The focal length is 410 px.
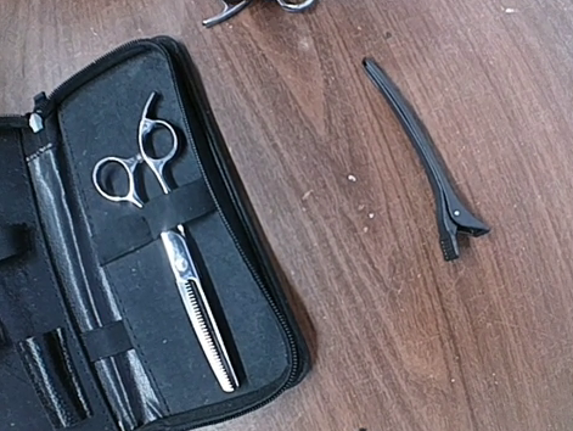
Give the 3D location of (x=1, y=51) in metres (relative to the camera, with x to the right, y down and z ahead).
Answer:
(-0.226, -0.133, 0.258)

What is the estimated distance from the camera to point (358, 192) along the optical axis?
211 mm

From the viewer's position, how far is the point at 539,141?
202 millimetres

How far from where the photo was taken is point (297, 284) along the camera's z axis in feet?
0.69

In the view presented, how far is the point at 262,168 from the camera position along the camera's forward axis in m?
0.22

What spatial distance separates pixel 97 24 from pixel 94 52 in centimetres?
2.3

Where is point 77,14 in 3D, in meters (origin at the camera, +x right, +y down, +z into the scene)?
(-0.151, -0.148, 0.249)

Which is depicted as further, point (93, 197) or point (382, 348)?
point (93, 197)

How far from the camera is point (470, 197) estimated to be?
8.02 inches

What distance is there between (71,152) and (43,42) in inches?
4.17

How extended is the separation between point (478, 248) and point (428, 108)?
8.0 centimetres

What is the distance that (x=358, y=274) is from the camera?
0.680 feet

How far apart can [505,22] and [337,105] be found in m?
0.12

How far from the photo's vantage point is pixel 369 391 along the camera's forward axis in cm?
20.0

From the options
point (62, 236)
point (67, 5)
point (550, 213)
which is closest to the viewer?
point (550, 213)

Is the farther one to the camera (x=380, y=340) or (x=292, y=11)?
(x=292, y=11)

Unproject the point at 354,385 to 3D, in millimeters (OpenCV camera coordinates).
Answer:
(36, 88, 201)

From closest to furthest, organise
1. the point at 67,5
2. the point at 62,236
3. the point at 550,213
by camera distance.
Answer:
the point at 550,213 → the point at 62,236 → the point at 67,5

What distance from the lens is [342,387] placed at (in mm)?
202

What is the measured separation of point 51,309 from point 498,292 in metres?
0.25

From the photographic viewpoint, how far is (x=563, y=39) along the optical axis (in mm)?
205

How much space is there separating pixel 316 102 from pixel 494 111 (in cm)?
10.0
